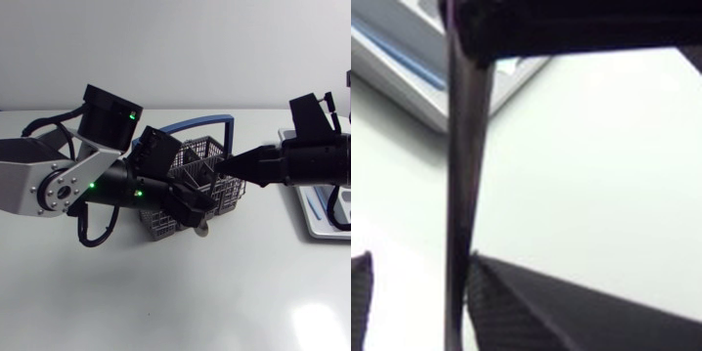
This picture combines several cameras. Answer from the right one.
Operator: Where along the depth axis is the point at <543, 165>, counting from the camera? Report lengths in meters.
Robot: 0.440 meters
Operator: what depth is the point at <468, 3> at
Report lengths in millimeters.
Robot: 74 millimeters
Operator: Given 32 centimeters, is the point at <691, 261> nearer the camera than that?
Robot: Nope
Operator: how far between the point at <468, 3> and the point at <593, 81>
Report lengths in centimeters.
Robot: 52.8 centimeters
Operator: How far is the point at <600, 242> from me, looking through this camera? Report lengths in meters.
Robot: 0.411 meters
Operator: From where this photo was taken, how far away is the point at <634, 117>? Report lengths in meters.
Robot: 0.577 meters
